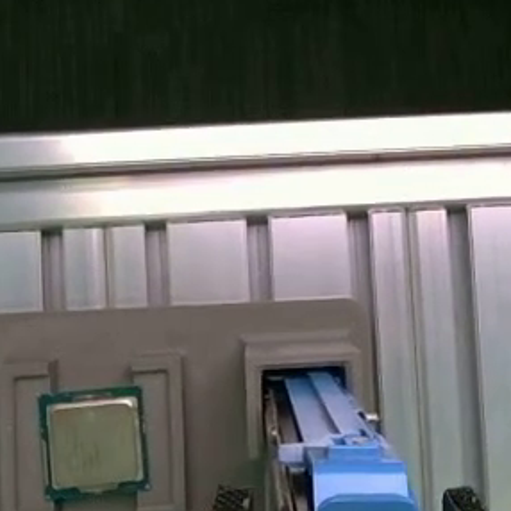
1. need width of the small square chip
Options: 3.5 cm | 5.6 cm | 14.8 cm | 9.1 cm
3.5 cm
